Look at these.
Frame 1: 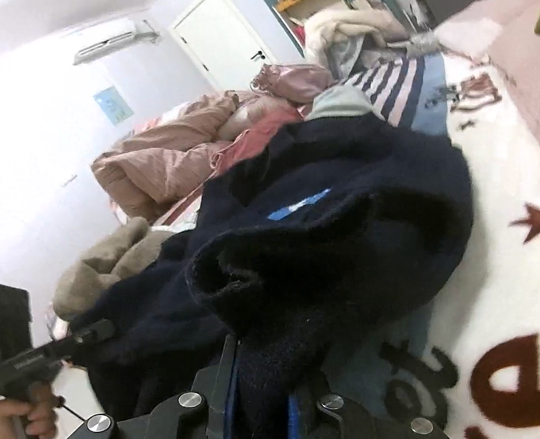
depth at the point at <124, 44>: 2.659 metres
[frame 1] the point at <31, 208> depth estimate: 1.832 metres
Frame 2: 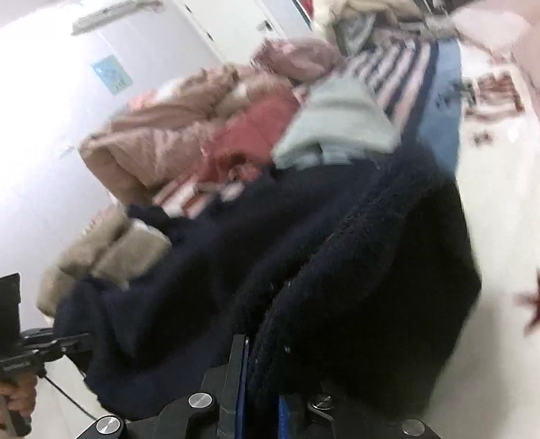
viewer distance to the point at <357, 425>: 0.058 metres
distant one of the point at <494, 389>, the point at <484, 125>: The point at <484, 125>
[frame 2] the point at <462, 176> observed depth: 0.263 metres
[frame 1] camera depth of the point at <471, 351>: 0.129 metres
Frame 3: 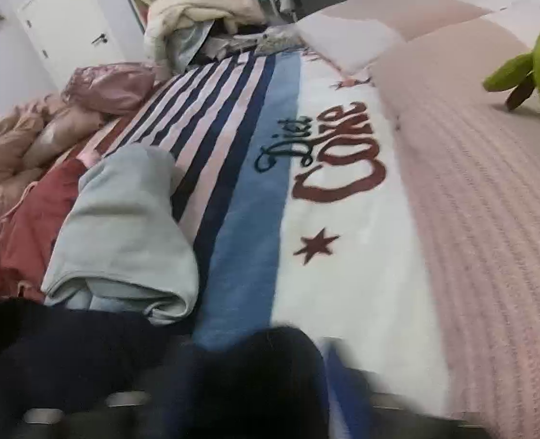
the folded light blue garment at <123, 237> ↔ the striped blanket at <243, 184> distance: 0.157 metres
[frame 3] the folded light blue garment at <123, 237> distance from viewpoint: 0.247 metres
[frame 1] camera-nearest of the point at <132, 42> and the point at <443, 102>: The point at <443, 102>
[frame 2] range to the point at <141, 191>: 0.831 metres
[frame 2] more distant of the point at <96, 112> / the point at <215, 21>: The point at <215, 21>
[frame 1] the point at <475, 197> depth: 0.229 metres
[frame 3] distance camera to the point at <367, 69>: 0.482 metres
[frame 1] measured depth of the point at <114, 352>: 0.228 metres
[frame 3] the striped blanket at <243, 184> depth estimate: 0.352 metres
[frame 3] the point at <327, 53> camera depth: 0.617 metres
